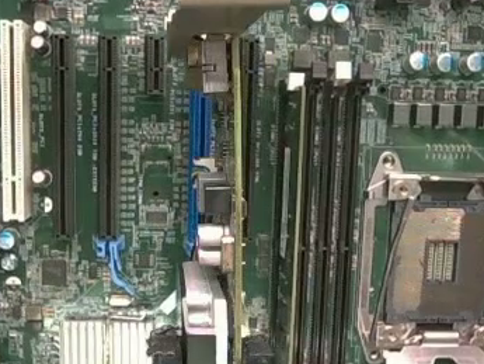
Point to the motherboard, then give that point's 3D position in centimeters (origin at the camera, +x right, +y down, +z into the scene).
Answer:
[136, 192], at (-4.8, 0.5, 25.0)

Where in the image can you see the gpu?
[206,321]

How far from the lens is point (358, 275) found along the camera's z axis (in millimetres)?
269

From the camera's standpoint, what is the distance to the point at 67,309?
25.2cm

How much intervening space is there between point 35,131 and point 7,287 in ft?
0.243

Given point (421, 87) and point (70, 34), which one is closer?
point (70, 34)

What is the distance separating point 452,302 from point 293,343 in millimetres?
79

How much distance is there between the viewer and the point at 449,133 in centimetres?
26.7

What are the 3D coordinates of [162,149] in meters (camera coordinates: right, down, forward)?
(-0.037, -0.015, 0.249)

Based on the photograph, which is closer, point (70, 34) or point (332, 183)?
point (70, 34)

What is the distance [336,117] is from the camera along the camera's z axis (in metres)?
0.255

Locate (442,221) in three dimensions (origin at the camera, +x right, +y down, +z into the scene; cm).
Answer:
(9.3, 1.8, 27.0)

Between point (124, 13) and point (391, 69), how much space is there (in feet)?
0.405

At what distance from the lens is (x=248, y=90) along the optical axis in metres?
0.247

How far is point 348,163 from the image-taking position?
10.15 inches

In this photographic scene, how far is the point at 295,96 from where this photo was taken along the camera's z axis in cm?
23.3

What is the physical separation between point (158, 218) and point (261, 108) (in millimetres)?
69

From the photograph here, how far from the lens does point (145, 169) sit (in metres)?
0.249
